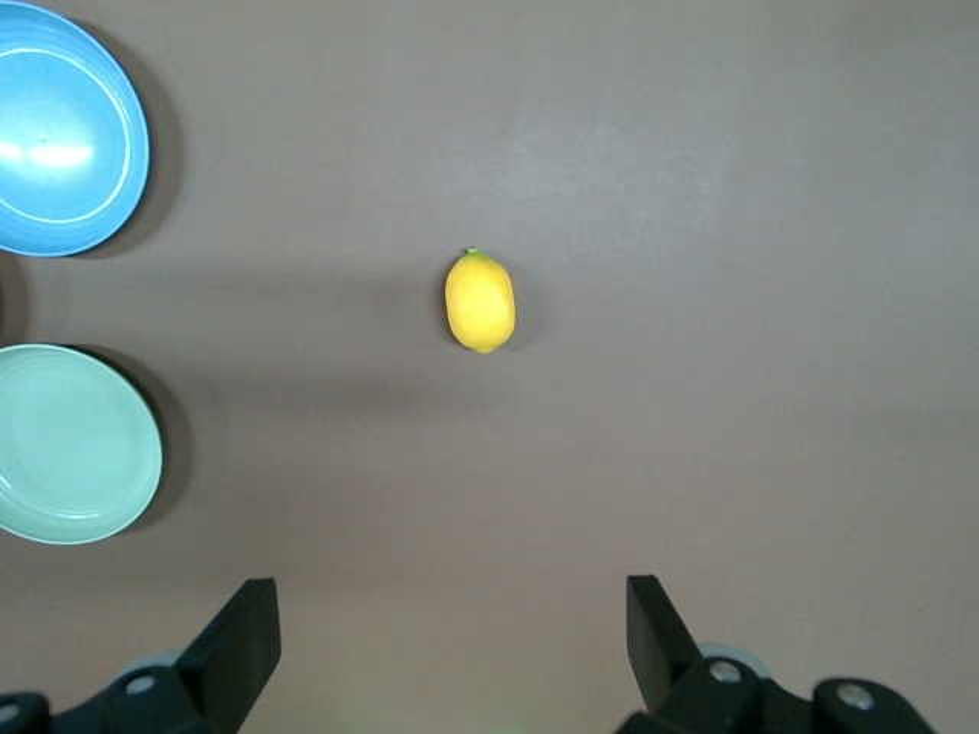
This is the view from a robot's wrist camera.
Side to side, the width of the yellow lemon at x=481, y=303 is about 6 cm.
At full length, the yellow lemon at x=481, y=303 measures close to 9 cm.
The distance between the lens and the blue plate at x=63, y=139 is 50 cm.
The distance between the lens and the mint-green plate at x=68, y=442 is 56 cm.
